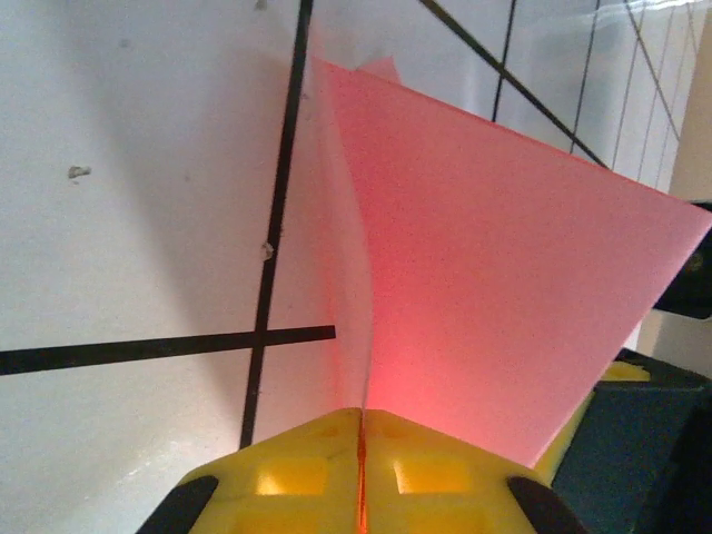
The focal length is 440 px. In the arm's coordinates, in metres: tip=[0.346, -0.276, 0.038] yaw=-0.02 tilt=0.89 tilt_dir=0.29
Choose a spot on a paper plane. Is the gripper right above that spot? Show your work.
Paper plane: pixel (501, 278)
Going straight down, the gripper lands at: (275, 388)
Error right in the picture ≈ 0.037 m
Error up in the picture ≈ 0.029 m
Picture right, in the arm's axes = (cos(yaw), sin(yaw)) = (cos(-0.02), sin(-0.02)) = (1.000, -0.020)
Picture up, in the arm's axes = (-sin(yaw), cos(yaw)) = (0.020, 1.000)
Move = error right × picture right + error up × picture up = 0.037 × (1.000, -0.020) + 0.029 × (0.020, 1.000) = (0.038, 0.028) m
New position = tip + move = (0.346, -0.276) + (0.038, 0.028) = (0.384, -0.248) m
Distance to move = √(0.038² + 0.028²) = 0.047 m
Lined up (within 0.02 m)? 0.047 ≥ 0.02, so no
